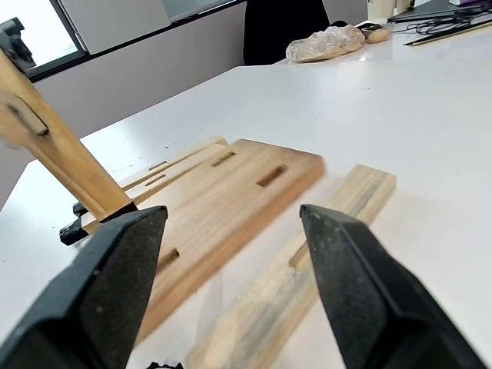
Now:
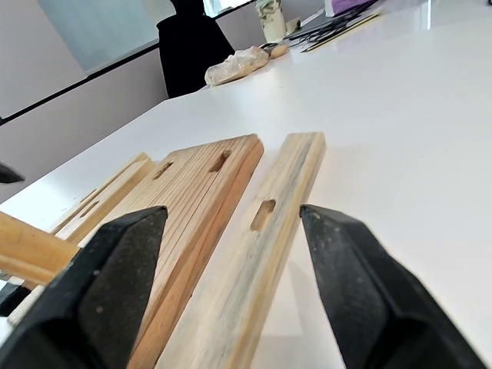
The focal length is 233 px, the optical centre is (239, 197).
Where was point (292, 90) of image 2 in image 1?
[379, 96]
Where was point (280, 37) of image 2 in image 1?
[386, 16]
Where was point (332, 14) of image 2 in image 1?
[457, 2]
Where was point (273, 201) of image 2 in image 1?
hidden
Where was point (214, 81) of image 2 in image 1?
[295, 57]
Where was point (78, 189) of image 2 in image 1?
[146, 147]
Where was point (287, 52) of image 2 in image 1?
[389, 39]
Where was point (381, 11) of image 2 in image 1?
out of view
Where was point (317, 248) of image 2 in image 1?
on the gripper
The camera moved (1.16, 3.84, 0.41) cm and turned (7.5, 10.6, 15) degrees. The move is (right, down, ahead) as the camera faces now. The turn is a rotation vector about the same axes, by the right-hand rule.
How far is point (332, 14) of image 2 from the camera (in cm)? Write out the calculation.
In image 1: (457, 2)
Lens distortion: too large to triangulate
Depth by eye ≈ 71.9 cm
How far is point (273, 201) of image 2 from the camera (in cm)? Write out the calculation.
In image 1: hidden, so can't triangulate
Depth by eye ≈ 16.3 cm
